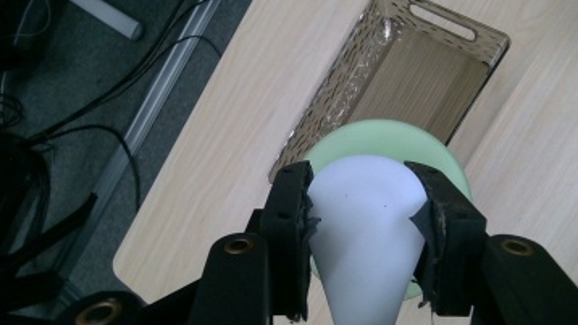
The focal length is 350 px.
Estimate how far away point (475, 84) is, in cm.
42.8
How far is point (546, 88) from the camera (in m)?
0.409
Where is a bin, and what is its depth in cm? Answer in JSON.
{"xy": [435, 52], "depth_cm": 44.2}
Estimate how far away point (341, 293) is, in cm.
8.5
